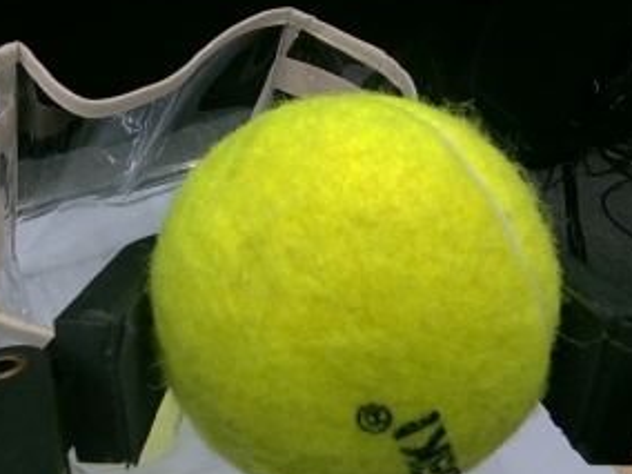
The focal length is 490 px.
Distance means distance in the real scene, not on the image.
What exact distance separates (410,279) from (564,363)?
39 mm

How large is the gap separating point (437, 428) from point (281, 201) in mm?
38

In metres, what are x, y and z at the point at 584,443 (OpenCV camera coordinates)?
(0.042, 0.032, 0.077)

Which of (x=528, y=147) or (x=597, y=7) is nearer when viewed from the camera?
(x=597, y=7)

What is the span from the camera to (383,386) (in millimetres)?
63

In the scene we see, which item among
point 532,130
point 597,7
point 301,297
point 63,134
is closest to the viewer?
point 301,297

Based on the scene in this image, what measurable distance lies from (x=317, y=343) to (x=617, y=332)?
1.73 inches

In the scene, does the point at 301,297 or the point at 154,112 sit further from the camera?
the point at 154,112

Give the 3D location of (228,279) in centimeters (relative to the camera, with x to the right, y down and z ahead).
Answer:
(-1.2, 0.6, 6.4)

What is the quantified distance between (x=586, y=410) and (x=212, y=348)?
0.189 feet

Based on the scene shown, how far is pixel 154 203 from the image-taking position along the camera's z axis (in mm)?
461

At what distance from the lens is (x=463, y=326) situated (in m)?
0.06

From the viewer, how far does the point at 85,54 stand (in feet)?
3.39

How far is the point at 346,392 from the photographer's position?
0.06 meters

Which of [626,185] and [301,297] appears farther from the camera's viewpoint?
[626,185]

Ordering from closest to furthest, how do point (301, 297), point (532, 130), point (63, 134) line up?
1. point (301, 297)
2. point (63, 134)
3. point (532, 130)

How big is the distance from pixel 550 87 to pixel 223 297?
164.2cm

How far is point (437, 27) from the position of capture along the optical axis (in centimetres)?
133.0

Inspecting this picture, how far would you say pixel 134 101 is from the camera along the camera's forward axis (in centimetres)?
26.1

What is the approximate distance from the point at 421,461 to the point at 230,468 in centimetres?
29.0

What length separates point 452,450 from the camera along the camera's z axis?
0.07 meters

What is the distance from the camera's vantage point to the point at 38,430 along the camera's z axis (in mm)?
53

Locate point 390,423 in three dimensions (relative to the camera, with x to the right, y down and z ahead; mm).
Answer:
(10, 25, 65)
